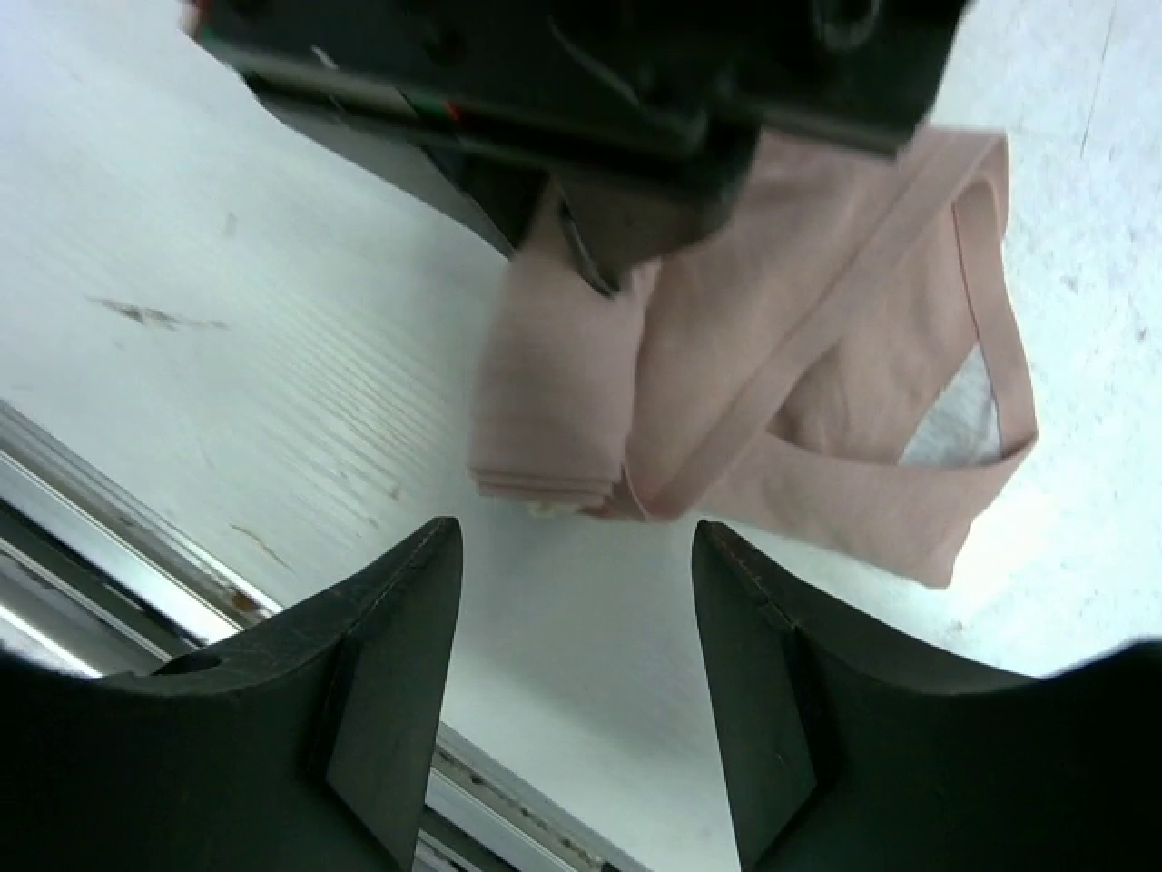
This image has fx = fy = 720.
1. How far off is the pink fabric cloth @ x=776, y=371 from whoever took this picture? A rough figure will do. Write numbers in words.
sixteen centimetres
